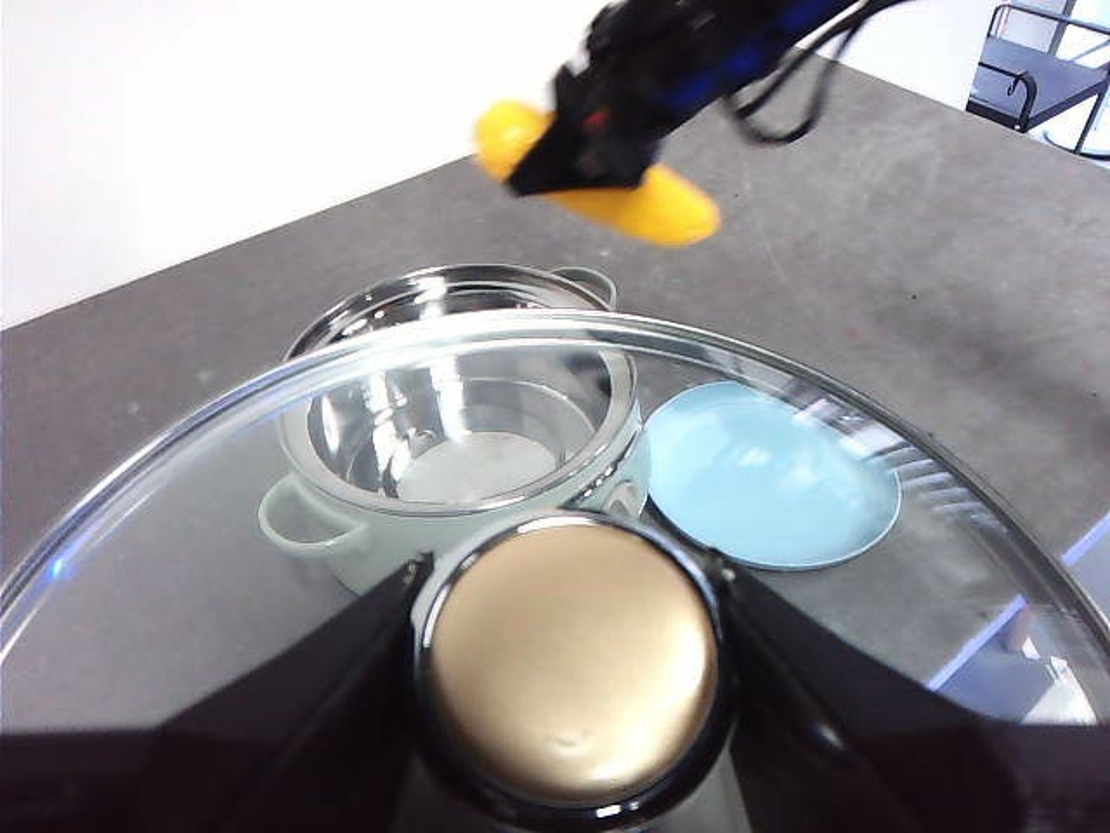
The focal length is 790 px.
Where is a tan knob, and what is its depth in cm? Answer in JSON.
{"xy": [573, 677], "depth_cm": 9.4}
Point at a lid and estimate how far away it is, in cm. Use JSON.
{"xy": [160, 590], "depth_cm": 56.1}
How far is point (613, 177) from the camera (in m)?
0.410
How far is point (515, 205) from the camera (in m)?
0.906
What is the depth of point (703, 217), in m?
0.451
